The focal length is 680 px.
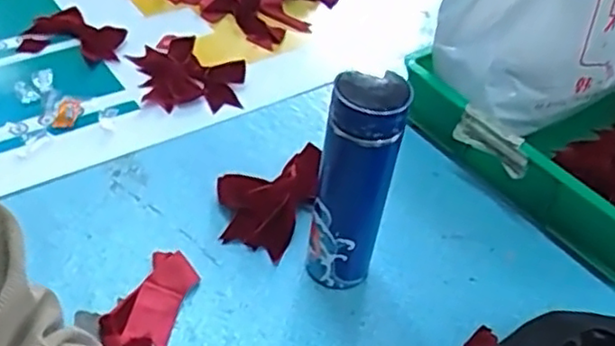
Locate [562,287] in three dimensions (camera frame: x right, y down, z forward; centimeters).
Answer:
(25.1, 11.3, 67.0)

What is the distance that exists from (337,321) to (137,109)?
1.208 feet

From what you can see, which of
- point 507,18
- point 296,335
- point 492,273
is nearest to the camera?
point 296,335

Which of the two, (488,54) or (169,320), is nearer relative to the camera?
(169,320)

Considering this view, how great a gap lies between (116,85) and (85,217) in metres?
0.232

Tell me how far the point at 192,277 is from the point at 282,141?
22.7 centimetres

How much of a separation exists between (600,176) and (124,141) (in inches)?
20.59

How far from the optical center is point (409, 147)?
0.822 metres

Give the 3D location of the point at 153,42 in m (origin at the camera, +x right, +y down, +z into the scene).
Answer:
(-0.212, -0.180, 0.930)

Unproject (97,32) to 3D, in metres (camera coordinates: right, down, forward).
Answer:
(-0.287, -0.192, 0.921)

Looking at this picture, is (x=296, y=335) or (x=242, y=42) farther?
(x=242, y=42)

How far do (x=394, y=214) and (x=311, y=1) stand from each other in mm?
423

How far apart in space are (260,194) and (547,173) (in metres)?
0.300

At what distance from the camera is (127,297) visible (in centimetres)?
62.6

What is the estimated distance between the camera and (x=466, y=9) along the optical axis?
30.50 inches

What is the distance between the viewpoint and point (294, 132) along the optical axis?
2.714ft

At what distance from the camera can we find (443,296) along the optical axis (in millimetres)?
667

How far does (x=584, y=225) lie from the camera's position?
699 millimetres

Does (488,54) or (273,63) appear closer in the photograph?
(488,54)

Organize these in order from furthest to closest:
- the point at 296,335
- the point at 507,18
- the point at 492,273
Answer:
the point at 507,18
the point at 492,273
the point at 296,335

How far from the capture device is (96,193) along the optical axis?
2.383 feet

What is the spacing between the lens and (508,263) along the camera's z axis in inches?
27.68

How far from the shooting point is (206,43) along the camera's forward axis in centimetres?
93.8
